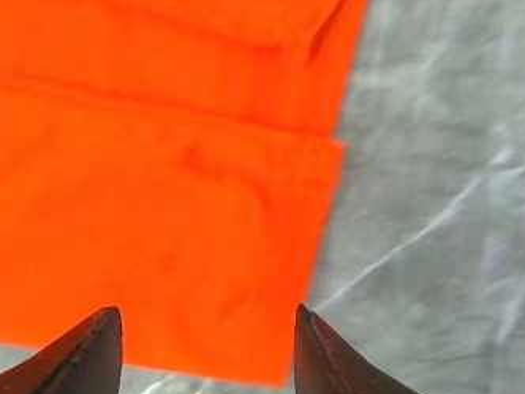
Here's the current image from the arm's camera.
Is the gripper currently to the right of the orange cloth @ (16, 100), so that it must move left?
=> yes
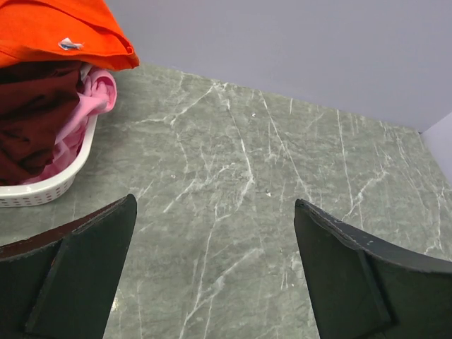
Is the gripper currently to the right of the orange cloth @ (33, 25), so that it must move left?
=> yes
